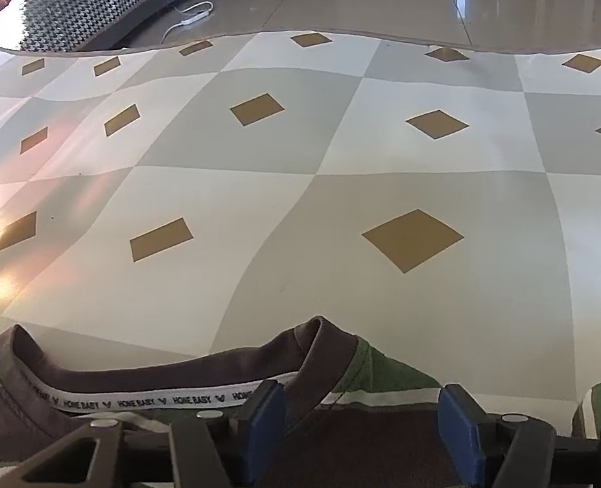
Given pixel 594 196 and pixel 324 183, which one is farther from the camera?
pixel 324 183

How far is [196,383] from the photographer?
8.19 inches

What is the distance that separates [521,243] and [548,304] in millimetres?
45

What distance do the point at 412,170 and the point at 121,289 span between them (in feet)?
0.734

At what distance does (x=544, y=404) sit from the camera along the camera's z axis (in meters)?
0.180

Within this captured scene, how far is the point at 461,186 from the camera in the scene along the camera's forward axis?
308 mm

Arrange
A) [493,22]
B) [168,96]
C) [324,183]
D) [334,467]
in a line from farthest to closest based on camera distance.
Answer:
[493,22] > [168,96] > [324,183] > [334,467]

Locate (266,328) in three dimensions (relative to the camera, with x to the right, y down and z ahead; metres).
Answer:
(-0.017, 0.042, 0.239)

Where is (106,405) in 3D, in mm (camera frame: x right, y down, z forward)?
(-96, 75, 212)

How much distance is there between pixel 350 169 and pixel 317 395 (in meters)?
0.224

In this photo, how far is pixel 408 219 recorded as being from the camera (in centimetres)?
28.4

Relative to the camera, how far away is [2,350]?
23.1 cm

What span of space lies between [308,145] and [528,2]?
5.302ft

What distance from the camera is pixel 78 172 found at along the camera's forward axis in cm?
46.1

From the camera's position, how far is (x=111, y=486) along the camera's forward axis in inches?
2.58

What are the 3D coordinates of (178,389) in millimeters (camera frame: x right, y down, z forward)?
(-56, 65, 208)

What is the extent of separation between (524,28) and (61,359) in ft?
5.096

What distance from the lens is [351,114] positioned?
0.443m

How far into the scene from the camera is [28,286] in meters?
0.312

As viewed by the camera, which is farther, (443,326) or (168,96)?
(168,96)

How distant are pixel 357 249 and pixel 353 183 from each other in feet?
0.309

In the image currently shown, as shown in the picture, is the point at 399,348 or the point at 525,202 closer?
the point at 399,348

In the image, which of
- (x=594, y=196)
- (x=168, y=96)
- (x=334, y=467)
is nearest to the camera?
(x=334, y=467)
